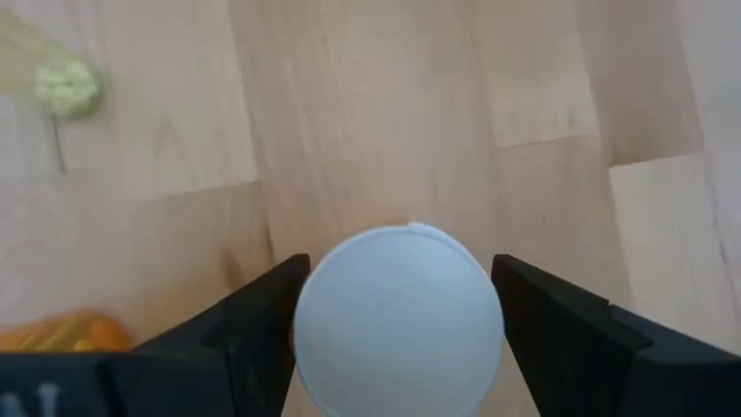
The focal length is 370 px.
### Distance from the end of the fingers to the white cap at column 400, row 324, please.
32 mm

